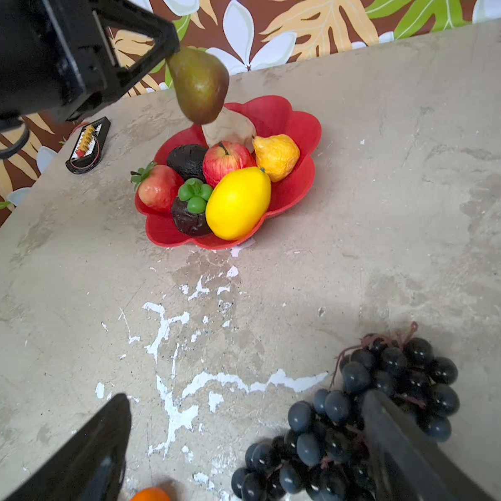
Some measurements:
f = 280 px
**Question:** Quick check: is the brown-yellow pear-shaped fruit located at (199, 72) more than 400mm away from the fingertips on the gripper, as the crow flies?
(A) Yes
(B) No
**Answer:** (B)

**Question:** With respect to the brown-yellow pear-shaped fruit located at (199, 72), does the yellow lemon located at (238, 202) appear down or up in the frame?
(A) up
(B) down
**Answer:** (B)

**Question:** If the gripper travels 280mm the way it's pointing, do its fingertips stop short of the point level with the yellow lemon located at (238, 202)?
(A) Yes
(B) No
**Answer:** (B)

